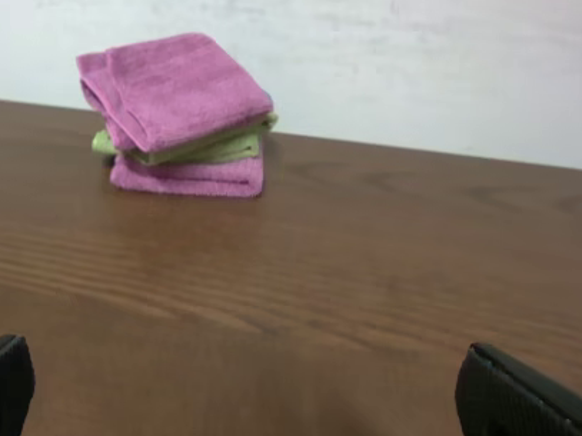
> The green cloth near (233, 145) left of the gripper? Return JSON.
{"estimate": true}
> Find the distance between the green cloth and the camera. Give it in centimeters. Round it. Return JSON.
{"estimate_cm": 49}
